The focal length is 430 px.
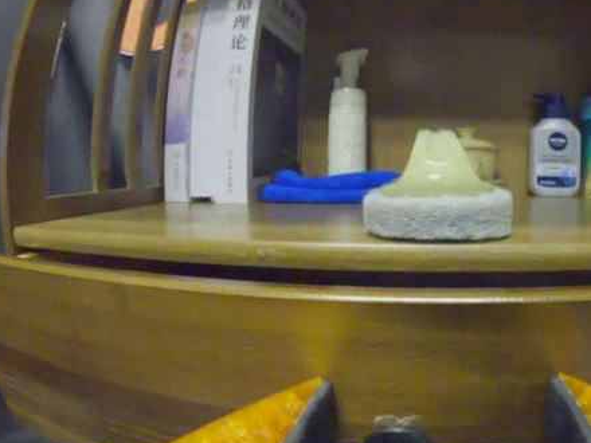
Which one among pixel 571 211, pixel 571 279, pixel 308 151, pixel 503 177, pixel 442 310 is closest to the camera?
pixel 442 310

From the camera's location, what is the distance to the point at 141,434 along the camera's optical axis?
182 millimetres

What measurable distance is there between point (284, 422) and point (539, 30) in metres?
0.556

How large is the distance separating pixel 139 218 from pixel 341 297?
8.43 inches

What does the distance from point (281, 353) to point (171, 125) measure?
340mm

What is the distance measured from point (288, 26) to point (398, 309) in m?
0.435

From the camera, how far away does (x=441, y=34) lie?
474 millimetres

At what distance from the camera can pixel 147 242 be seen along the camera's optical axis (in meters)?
0.215

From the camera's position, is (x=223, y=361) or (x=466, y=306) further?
(x=223, y=361)

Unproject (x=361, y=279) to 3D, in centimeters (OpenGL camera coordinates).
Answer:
(2.7, -2.8, -17.8)

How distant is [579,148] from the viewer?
0.432 meters

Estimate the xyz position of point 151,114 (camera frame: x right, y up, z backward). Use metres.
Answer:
(-0.158, 0.120, -0.419)

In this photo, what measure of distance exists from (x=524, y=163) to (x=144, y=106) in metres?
0.439

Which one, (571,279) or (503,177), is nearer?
(571,279)

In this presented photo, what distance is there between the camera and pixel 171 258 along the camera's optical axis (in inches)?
8.18

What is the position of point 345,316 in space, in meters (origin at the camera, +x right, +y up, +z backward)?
(0.016, -0.036, -0.142)

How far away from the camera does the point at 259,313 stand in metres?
0.151

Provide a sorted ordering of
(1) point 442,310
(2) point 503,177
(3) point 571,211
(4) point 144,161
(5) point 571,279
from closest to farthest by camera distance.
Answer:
(1) point 442,310
(5) point 571,279
(3) point 571,211
(4) point 144,161
(2) point 503,177

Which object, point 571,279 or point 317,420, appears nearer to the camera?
point 317,420

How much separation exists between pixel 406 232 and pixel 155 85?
344 millimetres

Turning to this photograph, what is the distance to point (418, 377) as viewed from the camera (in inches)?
5.37

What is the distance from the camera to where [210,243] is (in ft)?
0.671

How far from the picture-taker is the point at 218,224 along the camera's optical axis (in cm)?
26.3
